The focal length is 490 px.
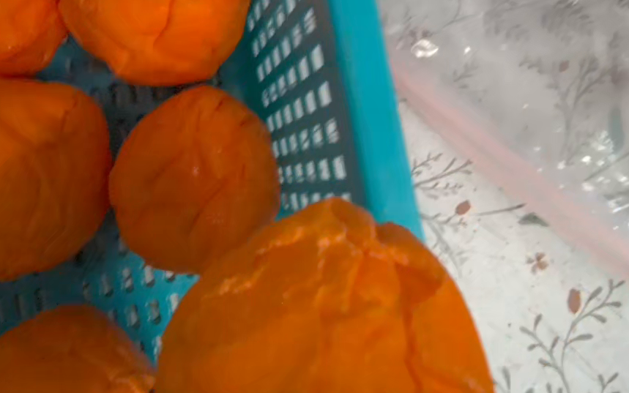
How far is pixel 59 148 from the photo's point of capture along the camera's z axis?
0.168m

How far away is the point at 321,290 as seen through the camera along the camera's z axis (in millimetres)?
79

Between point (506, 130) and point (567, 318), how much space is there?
0.091m

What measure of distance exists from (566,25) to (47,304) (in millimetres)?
275

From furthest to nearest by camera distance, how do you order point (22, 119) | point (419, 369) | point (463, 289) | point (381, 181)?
point (463, 289) > point (22, 119) > point (381, 181) > point (419, 369)

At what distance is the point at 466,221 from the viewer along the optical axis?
244 mm

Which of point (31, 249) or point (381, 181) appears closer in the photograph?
point (381, 181)

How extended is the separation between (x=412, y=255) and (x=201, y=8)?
0.379ft

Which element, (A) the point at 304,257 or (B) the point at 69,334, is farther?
(B) the point at 69,334

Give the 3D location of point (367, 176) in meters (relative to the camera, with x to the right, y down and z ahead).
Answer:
(0.014, -0.005, 0.130)

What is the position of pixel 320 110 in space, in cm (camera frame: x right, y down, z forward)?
(0.2, -2.5, 15.0)

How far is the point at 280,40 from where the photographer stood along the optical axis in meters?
0.172

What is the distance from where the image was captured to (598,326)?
25.4 cm

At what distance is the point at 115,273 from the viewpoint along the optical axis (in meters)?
0.224

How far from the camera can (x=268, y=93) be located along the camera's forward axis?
0.203 metres

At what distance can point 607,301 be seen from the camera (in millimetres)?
254

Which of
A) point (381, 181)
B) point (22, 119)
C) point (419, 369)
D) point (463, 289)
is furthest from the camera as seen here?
point (463, 289)

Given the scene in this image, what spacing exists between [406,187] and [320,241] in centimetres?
5.3

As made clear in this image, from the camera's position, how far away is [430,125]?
9.42 inches

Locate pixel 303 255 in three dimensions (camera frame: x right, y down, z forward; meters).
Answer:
(-0.002, 0.009, 0.083)

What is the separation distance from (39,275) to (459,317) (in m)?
0.198

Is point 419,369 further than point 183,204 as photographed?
No
